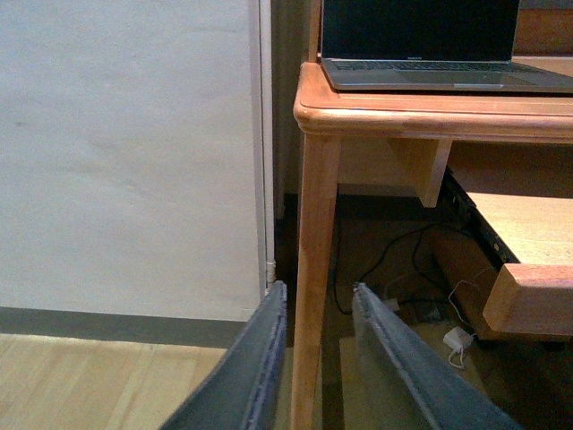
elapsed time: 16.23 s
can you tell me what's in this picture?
an open laptop sits on a wooden desk with an open drawer and some cables below it, next to a big pale panel, with two blurry dark gripper fingers at the bottom.
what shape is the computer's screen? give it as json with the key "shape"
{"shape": "rectangular"}
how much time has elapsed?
16.23 s have elapsed.
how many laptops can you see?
there's one laptop.
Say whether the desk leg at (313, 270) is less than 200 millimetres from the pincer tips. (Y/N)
N
